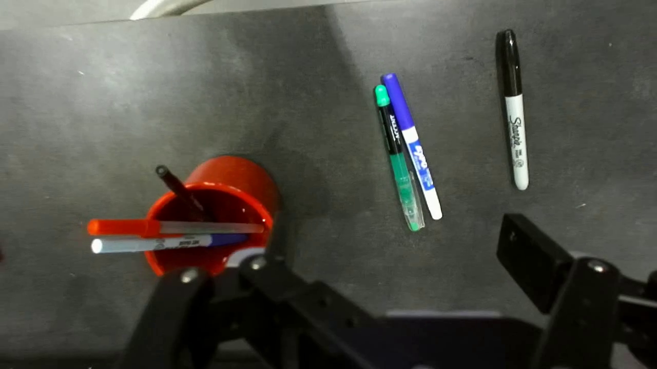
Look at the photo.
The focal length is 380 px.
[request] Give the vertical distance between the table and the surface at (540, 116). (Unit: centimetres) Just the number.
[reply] 0.0
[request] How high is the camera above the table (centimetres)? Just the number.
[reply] 30.7
